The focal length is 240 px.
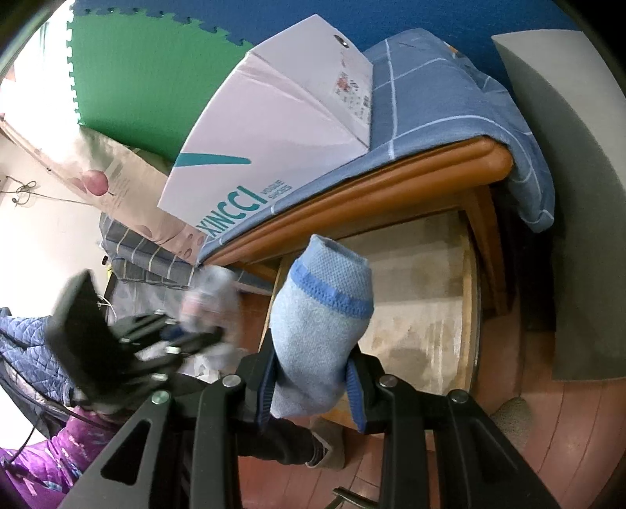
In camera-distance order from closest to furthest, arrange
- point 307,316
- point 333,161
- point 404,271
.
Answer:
point 307,316 < point 333,161 < point 404,271

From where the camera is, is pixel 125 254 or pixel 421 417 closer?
pixel 421 417

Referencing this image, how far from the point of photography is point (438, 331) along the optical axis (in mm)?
278

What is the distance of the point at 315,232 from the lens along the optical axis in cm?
21.8

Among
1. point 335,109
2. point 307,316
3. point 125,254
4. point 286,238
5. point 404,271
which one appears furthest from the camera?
point 125,254

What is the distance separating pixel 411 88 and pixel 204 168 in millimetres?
211

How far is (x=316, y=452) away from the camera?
0.459 m

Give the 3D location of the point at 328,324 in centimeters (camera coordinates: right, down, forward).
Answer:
(0.8, 2.1, 9.3)

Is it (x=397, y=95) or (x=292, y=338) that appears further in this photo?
(x=397, y=95)

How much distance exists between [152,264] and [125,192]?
408 millimetres

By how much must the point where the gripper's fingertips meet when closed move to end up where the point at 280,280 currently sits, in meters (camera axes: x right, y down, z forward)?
(-0.058, -0.017, 0.355)

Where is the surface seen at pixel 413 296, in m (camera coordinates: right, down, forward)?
(0.153, 0.038, 0.327)

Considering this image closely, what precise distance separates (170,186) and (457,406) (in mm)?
321

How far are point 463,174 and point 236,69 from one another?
15.6cm

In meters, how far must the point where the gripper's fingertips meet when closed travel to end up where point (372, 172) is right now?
0.114

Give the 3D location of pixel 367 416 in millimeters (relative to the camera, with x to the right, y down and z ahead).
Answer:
(20, 49, 69)

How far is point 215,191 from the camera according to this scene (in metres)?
0.244

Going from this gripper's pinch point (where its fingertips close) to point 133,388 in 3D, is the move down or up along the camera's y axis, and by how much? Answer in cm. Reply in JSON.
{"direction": "down", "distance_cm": 6.6}

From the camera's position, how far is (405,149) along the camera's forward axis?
0.126 metres

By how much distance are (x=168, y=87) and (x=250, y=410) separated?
0.789 m

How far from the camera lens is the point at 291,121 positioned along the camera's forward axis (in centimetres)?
14.7

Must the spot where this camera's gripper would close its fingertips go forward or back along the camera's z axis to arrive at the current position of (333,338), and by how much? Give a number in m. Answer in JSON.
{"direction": "back", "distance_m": 0.035}

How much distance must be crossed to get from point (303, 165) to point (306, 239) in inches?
3.21

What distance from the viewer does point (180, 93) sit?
480 mm

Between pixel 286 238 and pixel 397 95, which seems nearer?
pixel 397 95

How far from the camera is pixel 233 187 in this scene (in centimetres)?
23.2

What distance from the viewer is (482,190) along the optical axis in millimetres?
146
